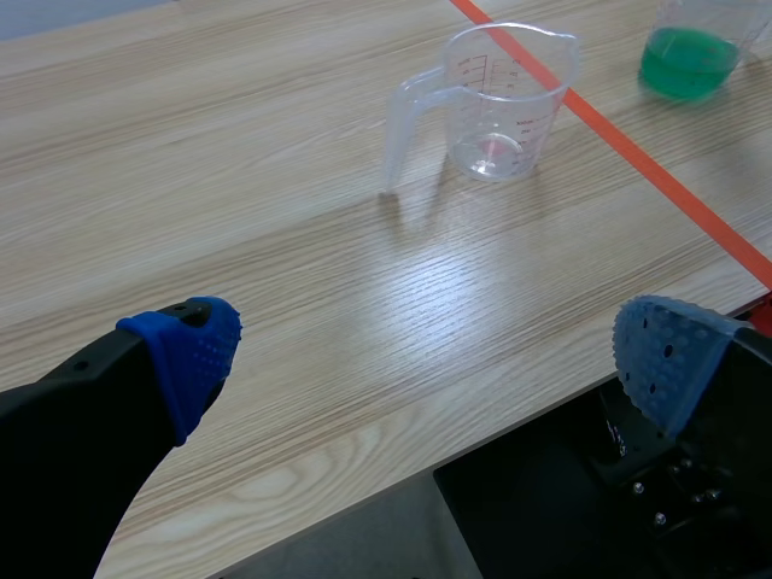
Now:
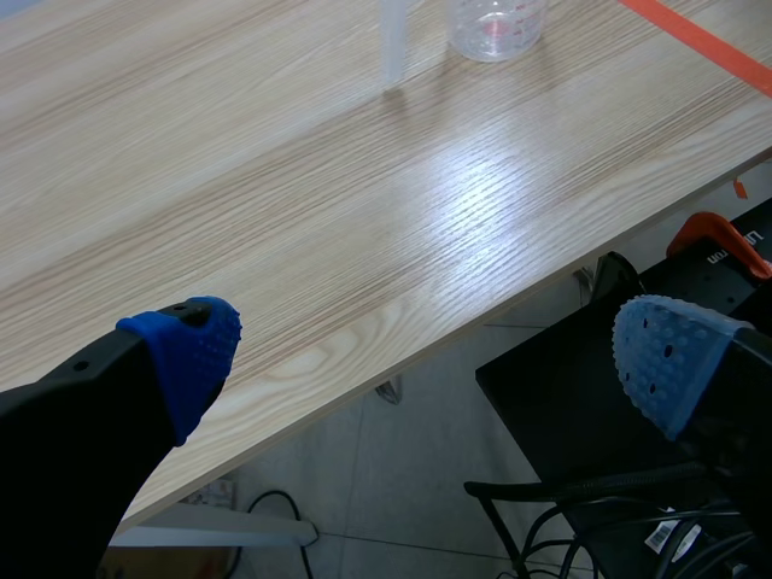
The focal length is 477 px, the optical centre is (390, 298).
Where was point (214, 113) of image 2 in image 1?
[202, 187]
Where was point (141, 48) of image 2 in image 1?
[134, 103]
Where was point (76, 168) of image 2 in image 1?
[44, 223]
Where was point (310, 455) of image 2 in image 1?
hidden
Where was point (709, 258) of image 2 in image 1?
hidden
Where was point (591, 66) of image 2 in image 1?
[580, 201]
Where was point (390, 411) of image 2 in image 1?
hidden
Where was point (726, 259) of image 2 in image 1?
hidden
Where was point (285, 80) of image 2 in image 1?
[281, 163]
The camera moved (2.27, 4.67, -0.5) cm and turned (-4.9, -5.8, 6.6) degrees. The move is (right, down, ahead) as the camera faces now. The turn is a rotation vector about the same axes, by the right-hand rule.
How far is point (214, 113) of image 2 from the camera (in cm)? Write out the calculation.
Same point in image 1: (202, 187)
Lens distortion: small
Without the rotation = (202, 187) rotated by (4.9, 5.8, -6.6) degrees = (239, 167)
Parallax in y = 167 - 113 = 54 px
Pixels from centre = 167 - 298 = -131 px
Depth = (focal length * move down - pixels from centre * move ahead) / parallax = (477 * 4.67 - (-131) * (-0.5)) / 54 = (2227.59 - 65.5) / 54 = 2162.09 / 54 = 40.0 cm
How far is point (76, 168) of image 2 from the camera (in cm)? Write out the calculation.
Same point in image 1: (44, 223)
Lens distortion: small
Without the rotation = (44, 223) rotated by (4.9, 5.8, -6.6) degrees = (101, 223)
Parallax in y = 223 - 168 = 55 px
Pixels from centre = 223 - 298 = -75 px
Depth = (focal length * move down - pixels from centre * move ahead) / parallax = (477 * 4.67 - (-75) * (-0.5)) / 55 = (2227.59 - 37.5) / 55 = 2190.09 / 55 = 39.8 cm
